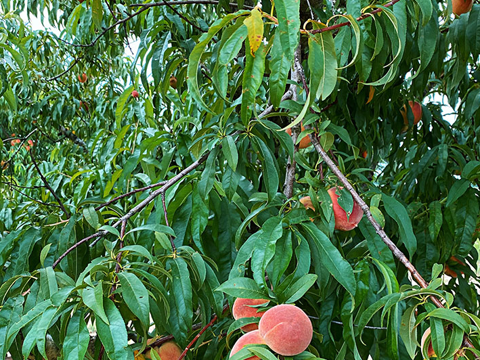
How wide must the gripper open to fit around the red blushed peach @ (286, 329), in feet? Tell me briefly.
Approximately 0.2 feet.
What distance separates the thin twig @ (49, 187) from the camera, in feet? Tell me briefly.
The camera is 6.5 feet from the thin twig @ (49, 187).
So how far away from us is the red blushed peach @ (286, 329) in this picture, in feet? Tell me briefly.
Around 3.1 feet.
